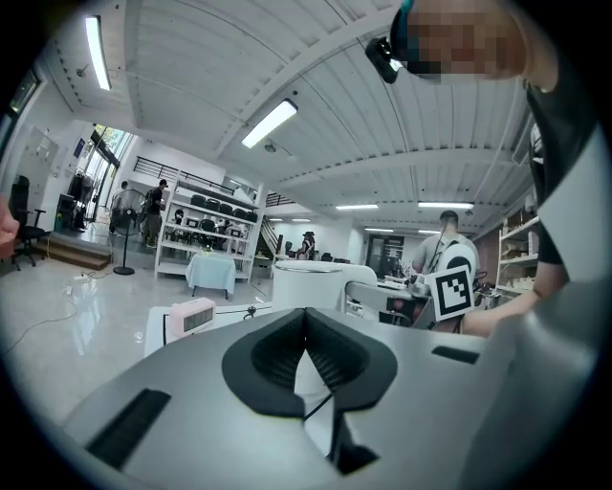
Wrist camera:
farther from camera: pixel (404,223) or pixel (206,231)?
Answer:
pixel (404,223)
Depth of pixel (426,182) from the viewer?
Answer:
7.8 feet
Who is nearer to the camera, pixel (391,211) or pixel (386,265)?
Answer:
pixel (391,211)
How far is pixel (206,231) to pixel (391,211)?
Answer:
17.1 feet
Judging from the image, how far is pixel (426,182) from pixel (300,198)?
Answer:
11.5 feet
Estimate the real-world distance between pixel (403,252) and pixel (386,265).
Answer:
2.6 feet
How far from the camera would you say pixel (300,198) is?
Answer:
15.2 feet
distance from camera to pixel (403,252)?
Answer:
15.7 feet
